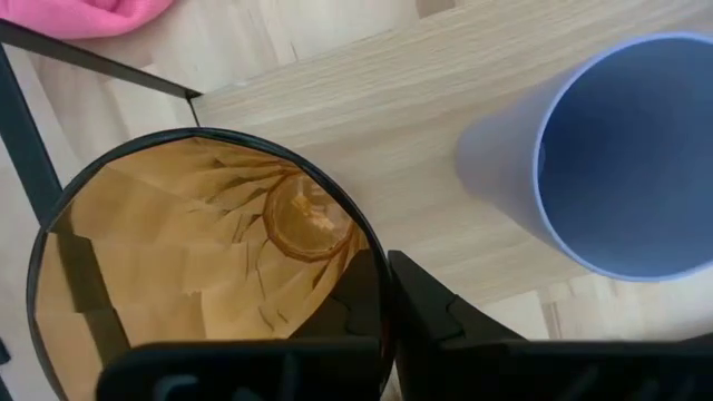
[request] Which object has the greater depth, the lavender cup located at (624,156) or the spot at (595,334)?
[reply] The spot at (595,334)
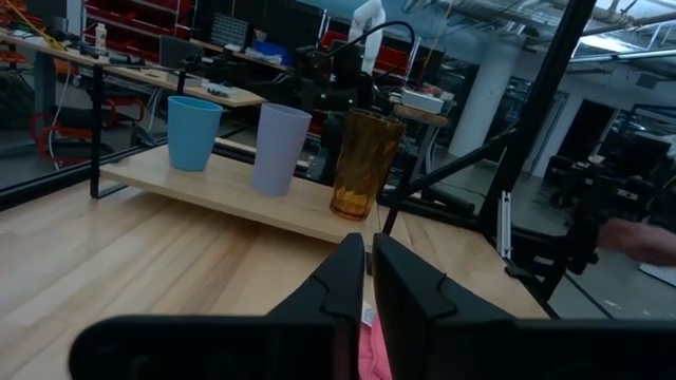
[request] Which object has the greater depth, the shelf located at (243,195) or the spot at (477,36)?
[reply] The spot at (477,36)
